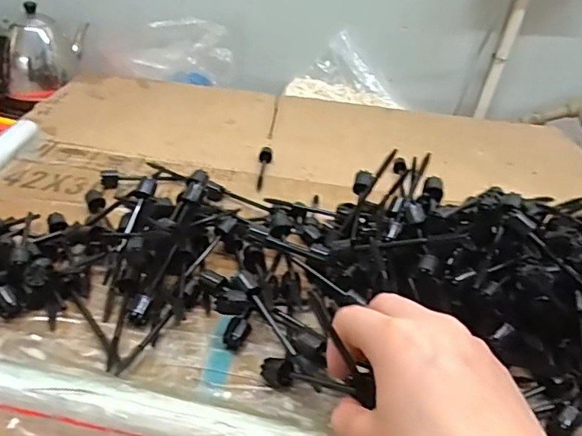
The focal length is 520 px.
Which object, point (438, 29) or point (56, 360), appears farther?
point (438, 29)

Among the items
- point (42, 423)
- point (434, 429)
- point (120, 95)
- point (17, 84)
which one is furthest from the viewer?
point (17, 84)

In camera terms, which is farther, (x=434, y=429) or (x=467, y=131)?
(x=467, y=131)

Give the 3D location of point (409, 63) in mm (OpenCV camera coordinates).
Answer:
(224, -292, 995)

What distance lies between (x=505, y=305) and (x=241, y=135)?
0.381 m

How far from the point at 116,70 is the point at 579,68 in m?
0.760

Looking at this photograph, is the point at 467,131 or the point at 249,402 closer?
the point at 249,402

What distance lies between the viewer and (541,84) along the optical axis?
92.2cm

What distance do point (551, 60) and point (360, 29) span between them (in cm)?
33.1

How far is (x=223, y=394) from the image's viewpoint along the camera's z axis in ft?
0.949

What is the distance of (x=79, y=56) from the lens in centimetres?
92.7

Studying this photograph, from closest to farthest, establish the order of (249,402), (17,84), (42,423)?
(42,423) < (249,402) < (17,84)

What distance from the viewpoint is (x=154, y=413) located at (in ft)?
0.842

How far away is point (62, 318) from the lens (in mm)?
323

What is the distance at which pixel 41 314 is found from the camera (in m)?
0.321

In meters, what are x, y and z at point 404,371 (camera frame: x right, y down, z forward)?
(0.045, 0.061, 0.210)

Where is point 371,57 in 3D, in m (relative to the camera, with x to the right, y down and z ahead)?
(0.154, -0.307, 1.003)

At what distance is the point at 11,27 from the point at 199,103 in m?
0.390

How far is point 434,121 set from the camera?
29.27 inches

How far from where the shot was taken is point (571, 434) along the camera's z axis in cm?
29.4

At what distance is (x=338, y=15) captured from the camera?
97.1cm

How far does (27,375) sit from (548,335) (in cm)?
30.7

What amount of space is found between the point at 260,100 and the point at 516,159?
349 millimetres
